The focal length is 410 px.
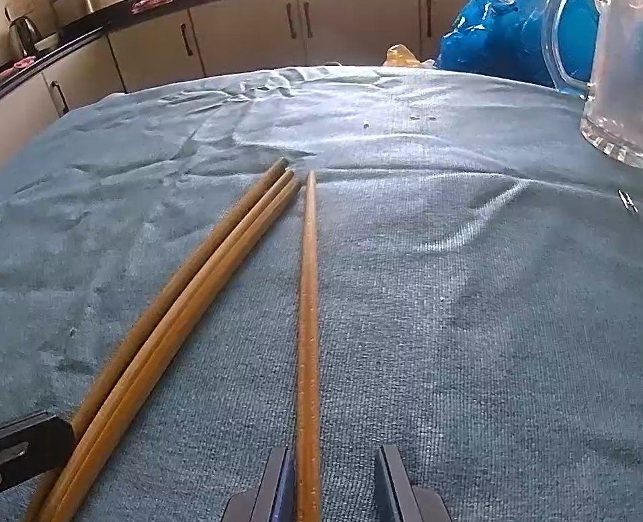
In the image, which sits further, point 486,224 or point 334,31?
point 334,31

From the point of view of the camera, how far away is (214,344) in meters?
0.16

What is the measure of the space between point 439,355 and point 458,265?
0.159 feet

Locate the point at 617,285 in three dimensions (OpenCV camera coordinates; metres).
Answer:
(0.139, 0.004, 0.160)

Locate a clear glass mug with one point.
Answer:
(641, 70)

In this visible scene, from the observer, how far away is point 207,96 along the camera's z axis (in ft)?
1.23

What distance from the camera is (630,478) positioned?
9.7 centimetres

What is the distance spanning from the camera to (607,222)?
7.62 inches

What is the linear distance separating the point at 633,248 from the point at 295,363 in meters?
0.19

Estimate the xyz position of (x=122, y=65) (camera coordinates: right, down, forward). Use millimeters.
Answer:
(-739, -787, 1324)

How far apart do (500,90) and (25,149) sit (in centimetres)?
52.2

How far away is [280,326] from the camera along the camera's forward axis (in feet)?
0.52

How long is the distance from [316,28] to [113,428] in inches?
52.05

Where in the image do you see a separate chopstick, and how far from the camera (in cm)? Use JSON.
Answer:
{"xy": [307, 359], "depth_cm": 14.5}

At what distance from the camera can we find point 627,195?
0.699 ft

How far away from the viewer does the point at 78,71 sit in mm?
1134

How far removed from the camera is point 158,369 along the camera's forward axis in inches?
5.73

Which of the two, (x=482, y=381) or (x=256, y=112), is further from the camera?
(x=256, y=112)

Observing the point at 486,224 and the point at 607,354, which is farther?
the point at 486,224
